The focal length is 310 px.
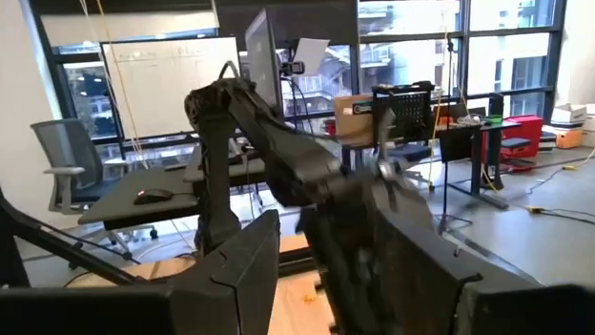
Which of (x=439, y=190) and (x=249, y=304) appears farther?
(x=439, y=190)

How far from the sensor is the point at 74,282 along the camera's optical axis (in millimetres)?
720

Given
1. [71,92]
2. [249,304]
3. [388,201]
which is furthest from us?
[71,92]

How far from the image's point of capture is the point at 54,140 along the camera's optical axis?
241.4 cm

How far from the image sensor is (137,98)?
2.900m

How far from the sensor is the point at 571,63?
13.765 ft

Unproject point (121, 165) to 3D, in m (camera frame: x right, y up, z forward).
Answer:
(-1.714, 0.018, 3.024)

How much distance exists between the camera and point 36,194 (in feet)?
9.438

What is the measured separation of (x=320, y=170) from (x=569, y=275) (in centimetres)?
234.8

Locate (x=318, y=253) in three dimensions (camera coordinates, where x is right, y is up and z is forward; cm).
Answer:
(2.0, -8.2, 29.4)

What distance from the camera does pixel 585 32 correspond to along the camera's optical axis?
4.057 meters

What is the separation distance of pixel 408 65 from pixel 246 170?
11.274 feet

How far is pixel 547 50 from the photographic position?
13.993ft

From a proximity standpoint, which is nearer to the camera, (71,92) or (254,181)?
(254,181)

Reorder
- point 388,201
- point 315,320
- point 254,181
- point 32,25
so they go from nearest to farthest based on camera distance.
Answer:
1. point 388,201
2. point 315,320
3. point 254,181
4. point 32,25

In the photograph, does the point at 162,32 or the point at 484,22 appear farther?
the point at 484,22

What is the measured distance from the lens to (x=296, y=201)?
1.011 feet

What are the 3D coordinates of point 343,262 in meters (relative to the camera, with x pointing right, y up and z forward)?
(0.042, -0.086, 0.278)

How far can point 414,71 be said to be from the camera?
12.680 feet

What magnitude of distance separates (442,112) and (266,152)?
8.788 feet

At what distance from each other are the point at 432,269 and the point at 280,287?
62.6 cm

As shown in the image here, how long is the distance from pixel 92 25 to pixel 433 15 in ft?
12.496

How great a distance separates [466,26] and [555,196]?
234.0 centimetres
